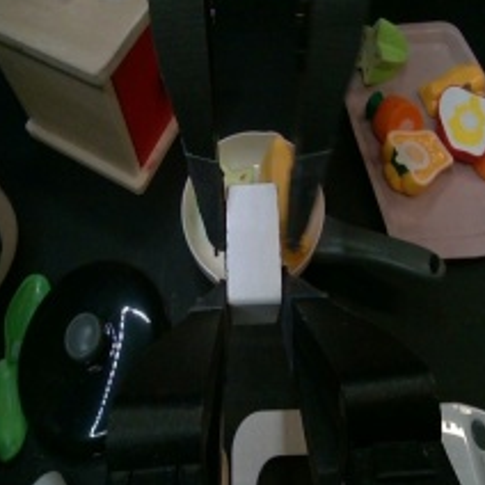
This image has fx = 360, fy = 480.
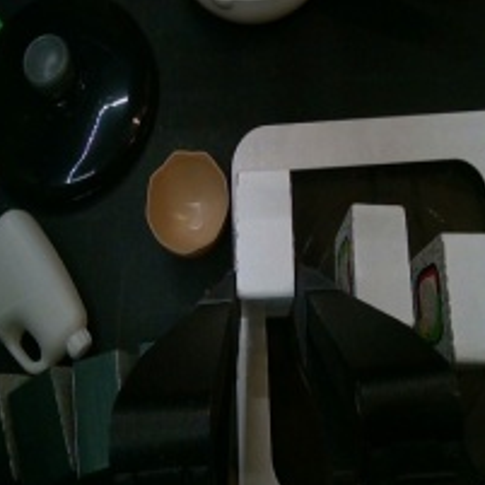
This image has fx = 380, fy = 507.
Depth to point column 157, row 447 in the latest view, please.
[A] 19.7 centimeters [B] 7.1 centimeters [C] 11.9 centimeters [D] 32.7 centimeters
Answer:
[B] 7.1 centimeters
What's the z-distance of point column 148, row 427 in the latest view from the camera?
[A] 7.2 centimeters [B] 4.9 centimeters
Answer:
[A] 7.2 centimeters
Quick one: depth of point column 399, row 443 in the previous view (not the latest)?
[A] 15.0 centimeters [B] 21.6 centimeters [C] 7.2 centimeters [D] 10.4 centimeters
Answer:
[C] 7.2 centimeters
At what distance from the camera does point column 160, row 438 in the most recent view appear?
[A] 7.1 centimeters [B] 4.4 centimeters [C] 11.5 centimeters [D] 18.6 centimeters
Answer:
[A] 7.1 centimeters
